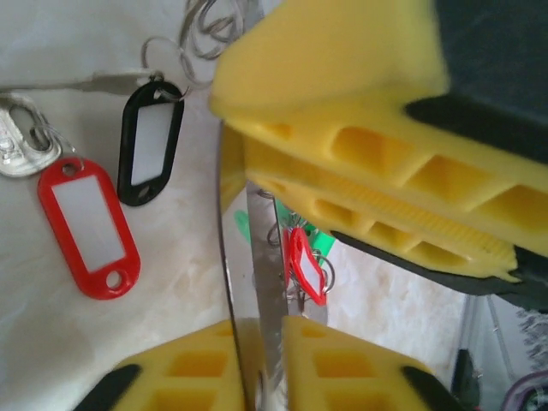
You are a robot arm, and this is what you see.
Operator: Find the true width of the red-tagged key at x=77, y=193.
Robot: 0.022 metres
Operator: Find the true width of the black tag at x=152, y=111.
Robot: 0.022 metres
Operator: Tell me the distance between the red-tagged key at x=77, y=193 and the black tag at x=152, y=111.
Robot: 0.042 metres
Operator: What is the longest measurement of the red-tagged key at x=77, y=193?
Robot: 0.049 metres
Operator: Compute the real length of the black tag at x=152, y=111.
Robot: 0.049 metres
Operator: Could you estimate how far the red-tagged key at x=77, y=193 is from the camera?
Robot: 0.109 metres
